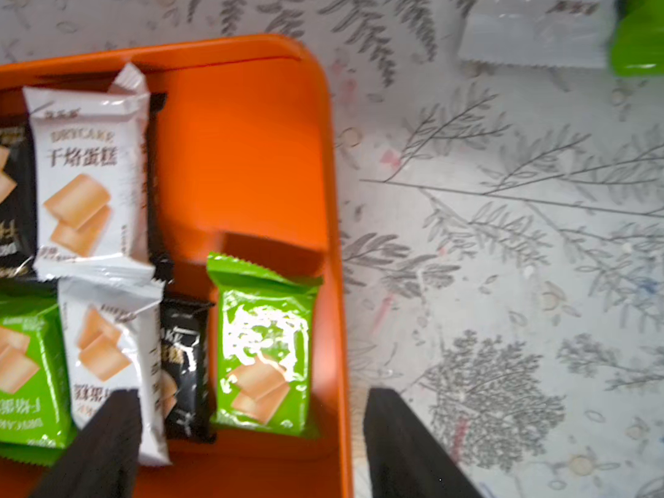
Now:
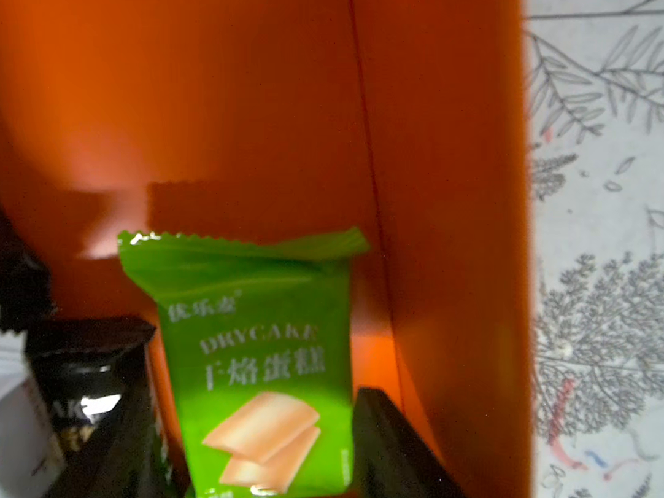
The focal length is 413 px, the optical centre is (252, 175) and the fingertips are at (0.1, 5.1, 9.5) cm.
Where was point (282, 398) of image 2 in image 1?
[271, 359]
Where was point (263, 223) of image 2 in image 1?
[273, 262]
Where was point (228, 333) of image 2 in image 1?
[250, 314]
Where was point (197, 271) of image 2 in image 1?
[239, 278]
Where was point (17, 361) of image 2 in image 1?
[158, 294]
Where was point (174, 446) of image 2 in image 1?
[210, 378]
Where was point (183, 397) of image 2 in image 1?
[221, 347]
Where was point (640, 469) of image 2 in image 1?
out of view
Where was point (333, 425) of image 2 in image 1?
[296, 386]
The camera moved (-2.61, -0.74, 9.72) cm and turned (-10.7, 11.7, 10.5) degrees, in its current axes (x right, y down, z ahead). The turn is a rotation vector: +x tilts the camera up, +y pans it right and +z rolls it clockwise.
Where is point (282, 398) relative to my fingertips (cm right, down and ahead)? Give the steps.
Same point in image 1: (271, 359)
Lens distortion: small
Corrected for the turn = (271, 359) rotated by (10.7, -11.7, -10.5) degrees = (213, 275)
Disparity in y = 275 − 398 = -123 px
Pixels from centre = 275 − 175 = 100 px
Depth = (focal length × move down − pixels from centre × move ahead) / disparity = (413 × (-0.74) − 100 × 9.72) / (-123) = (-305.62 − 972) / (-123) = -1277.62 / (-123) = 10.4 cm
Right of the camera ≈ 0.8 cm
Down from the camera ≈ 5.2 cm
From the fingertips = (right, down, depth) − fingertips = (0.8, 5.2, 10.4) − (0.1, 5.1, 9.5) = (0.7, 0.1, 0.9) cm
Between the fingers? maybe
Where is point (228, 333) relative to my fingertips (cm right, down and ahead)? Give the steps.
Same point in image 1: (250, 314)
Lens distortion: small
Corrected for the turn = (250, 314) rotated by (10.7, -11.7, -10.5) degrees = (185, 240)
Disparity in y = 240 − 333 = -93 px
Pixels from centre = 240 − 175 = 65 px
Depth = (focal length × move down − pixels from centre × move ahead) / disparity = (413 × (-0.74) − 65 × 9.72) / (-93) = (-305.62 − 631.8) / (-93) = -937.42 / (-93) = 10.1 cm
Right of the camera ≈ -0.6 cm
Down from the camera ≈ 3.6 cm
From the fingertips = (right, down, depth) − fingertips = (-0.6, 3.6, 10.1) − (0.1, 5.1, 9.5) = (-0.7, -1.5, 0.6) cm
Between the fingers? maybe
